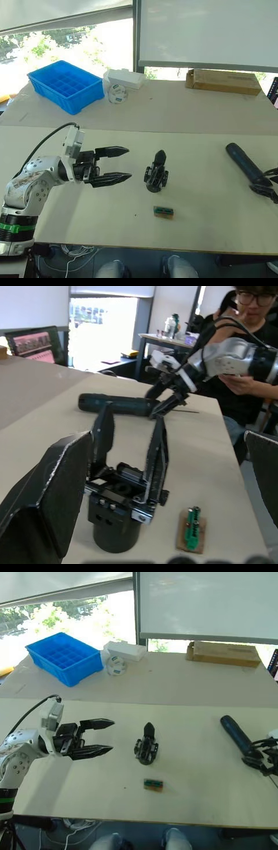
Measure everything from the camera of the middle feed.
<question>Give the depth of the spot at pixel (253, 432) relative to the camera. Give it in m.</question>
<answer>0.094 metres</answer>
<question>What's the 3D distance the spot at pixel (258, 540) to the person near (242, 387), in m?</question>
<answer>0.771 metres</answer>
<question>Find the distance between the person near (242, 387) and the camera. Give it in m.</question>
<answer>0.906 metres</answer>
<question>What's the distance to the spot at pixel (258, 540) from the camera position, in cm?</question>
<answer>24.8 centimetres</answer>
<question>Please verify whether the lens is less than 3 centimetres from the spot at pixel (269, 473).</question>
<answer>no</answer>
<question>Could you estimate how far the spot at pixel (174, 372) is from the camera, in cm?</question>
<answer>46.5 centimetres</answer>
